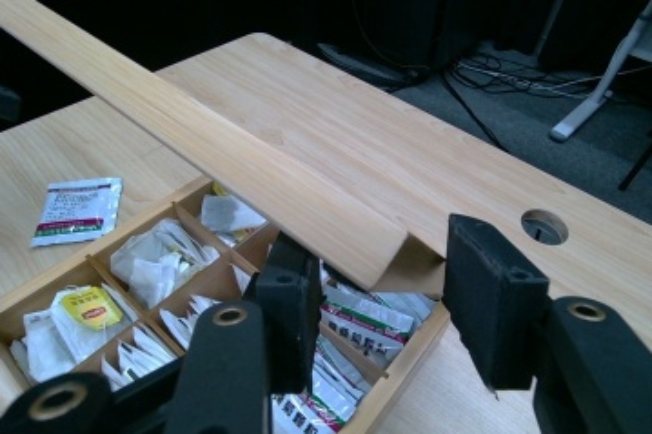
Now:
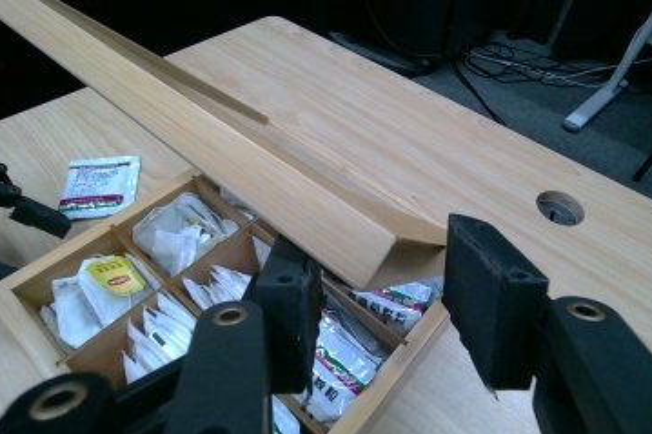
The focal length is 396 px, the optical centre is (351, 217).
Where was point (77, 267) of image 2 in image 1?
[50, 300]
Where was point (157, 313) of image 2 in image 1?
[132, 348]
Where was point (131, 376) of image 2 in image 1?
hidden
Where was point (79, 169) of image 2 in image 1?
[57, 192]
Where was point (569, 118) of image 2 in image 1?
[556, 129]
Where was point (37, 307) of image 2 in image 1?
[7, 343]
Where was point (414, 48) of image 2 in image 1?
[403, 59]
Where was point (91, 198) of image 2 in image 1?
[70, 222]
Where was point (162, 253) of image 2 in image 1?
[140, 282]
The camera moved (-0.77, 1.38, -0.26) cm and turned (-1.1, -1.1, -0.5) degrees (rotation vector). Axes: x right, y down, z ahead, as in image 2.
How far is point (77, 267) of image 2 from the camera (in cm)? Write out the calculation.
Same point in image 1: (50, 300)
Lens distortion: small
With the camera's turn undone = (50, 300) rotated by (1.1, 1.1, 0.5) degrees = (62, 288)
Shift in y = 288 - 267 = 21 px
Pixels from centre = 288 - 217 = 71 px
Depth = (focal length * move down - pixels from centre * move ahead) / shift = (396 * 1.38 - 71 * (-0.26)) / 21 = (546.48 - (-18.46)) / 21 = 564.94 / 21 = 26.9 cm
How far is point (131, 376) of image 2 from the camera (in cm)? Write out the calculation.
Same point in image 1: hidden, so can't triangulate
Depth ≈ 23.1 cm
